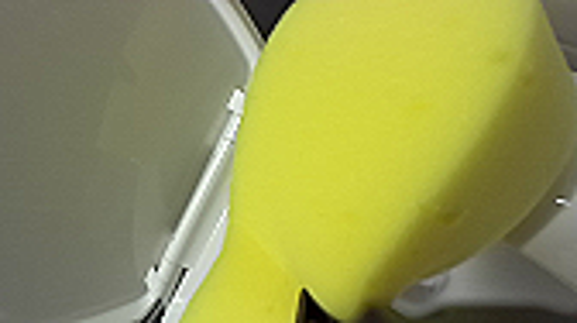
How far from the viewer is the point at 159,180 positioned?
0.871ft

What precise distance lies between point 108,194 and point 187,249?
8.5cm

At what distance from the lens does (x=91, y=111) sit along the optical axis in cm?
22.2

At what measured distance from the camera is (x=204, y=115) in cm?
26.3

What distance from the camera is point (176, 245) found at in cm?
28.4

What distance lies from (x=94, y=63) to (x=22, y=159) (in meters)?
0.09

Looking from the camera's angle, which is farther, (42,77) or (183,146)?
(183,146)

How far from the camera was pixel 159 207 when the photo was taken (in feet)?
0.90

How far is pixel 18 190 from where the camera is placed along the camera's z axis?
21.6 cm

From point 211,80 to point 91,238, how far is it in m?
0.17

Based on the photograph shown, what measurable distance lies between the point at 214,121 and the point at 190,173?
0.05 m

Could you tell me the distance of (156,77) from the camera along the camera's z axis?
235 mm

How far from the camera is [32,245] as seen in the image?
23.3 centimetres

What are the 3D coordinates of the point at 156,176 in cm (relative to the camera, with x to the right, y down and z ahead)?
(-10.9, 1.1, 26.3)

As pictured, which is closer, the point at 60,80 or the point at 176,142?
the point at 60,80

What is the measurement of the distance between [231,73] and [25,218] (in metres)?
0.19

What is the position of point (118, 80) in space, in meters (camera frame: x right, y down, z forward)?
(-0.121, -0.062, 0.223)

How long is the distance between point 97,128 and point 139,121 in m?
0.03

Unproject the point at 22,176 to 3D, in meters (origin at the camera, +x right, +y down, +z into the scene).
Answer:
(-0.185, 0.009, 0.214)

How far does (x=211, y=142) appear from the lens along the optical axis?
27.5 cm
